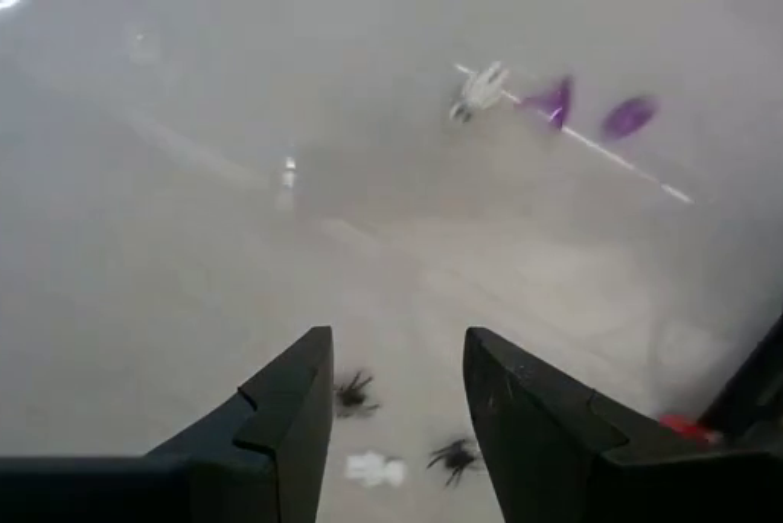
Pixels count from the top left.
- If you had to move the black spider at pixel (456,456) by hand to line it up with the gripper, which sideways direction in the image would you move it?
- Left
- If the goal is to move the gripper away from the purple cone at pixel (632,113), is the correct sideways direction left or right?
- Left
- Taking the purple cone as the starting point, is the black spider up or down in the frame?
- Down
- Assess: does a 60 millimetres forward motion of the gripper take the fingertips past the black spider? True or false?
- False
